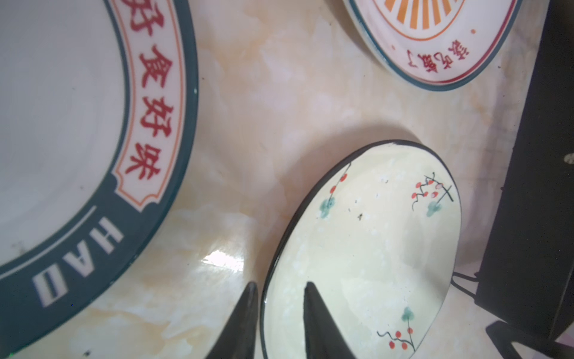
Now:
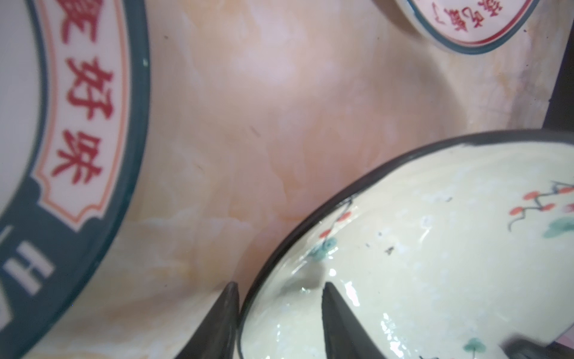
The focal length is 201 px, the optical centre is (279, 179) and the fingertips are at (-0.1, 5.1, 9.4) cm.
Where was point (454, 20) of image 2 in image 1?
[426, 63]
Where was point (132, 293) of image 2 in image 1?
[164, 267]
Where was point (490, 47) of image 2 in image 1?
[456, 85]
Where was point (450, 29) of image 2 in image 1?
[421, 70]
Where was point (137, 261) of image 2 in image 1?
[169, 242]
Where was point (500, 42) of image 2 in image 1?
[465, 81]
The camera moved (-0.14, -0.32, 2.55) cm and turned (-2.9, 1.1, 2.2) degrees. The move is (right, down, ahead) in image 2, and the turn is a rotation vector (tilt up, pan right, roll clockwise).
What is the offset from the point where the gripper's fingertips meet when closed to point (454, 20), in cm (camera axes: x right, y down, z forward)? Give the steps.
In image 1: (426, 63)
Lens distortion: small
With the camera's turn undone = (426, 63) rotated by (2.9, -1.1, -2.2) degrees = (420, 45)
Parallax in x = 420 - 454 = -34 px
Pixels from centre = 420 - 279 = 141 px
Depth = (focal length · move right - pixels from centre · move ahead) / parallax = (201 · (-0.14) - 141 · 2.55) / (-34) = (-28.14 - 359.55) / (-34) = -387.69 / (-34) = 11.4 cm
Right of the camera ≈ 10.0 cm
Down from the camera ≈ -8.5 cm
Offset = (right, down, depth) - fingertips = (10.0, -8.5, 11.4) - (-0.1, 5.1, 9.4) = (10.1, -13.6, 2.0) cm
If I closed now, would that point be between the fingertips? no
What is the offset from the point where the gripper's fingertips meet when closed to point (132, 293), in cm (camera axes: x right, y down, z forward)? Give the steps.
In image 1: (164, 267)
Lens distortion: small
With the camera's turn undone = (164, 267) rotated by (2.9, -1.1, -2.2) degrees = (165, 260)
Parallax in x = 165 - 132 = 33 px
Pixels from centre = 165 - 279 = -114 px
Depth = (focal length · move right - pixels from centre · move ahead) / parallax = (201 · (-0.14) - (-114) · 2.55) / 33 = (-28.14 - (-290.7)) / 33 = 262.56 / 33 = 8.0 cm
Right of the camera ≈ -5.9 cm
Down from the camera ≈ 4.2 cm
Offset = (right, down, depth) - fingertips = (-5.9, 4.2, 8.0) - (-0.1, 5.1, 9.4) = (-5.8, -0.9, -1.4) cm
If I closed now, would that point be between the fingertips? no
